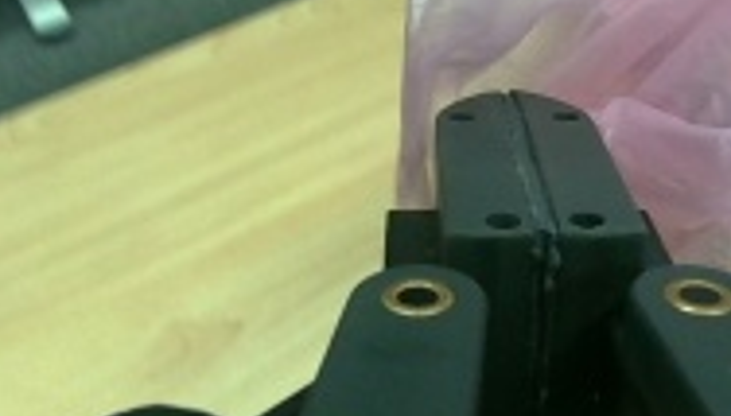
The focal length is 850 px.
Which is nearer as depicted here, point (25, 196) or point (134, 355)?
point (134, 355)

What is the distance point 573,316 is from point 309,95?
0.344 metres

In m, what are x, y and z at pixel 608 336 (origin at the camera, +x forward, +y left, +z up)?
(0.085, -0.025, -0.013)

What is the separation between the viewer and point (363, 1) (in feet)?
1.548

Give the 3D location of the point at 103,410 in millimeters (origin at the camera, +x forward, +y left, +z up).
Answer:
(307, 90, -70)

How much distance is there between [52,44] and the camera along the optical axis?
1.598 m

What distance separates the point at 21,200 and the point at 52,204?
1.5cm

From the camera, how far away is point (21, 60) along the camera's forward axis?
1.573 meters

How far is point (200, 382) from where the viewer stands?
311 millimetres

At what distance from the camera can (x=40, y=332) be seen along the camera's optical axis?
0.334 metres

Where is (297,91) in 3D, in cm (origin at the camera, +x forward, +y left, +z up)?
(42.1, 3.3, 5.8)

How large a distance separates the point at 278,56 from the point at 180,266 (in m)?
0.142

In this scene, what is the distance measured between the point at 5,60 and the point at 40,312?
1379mm

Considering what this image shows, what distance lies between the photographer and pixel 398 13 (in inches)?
18.24

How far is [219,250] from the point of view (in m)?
0.353

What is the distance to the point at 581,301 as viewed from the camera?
8.5cm

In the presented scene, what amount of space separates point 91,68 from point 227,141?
48.61 inches

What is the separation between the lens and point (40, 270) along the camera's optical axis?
1.169ft
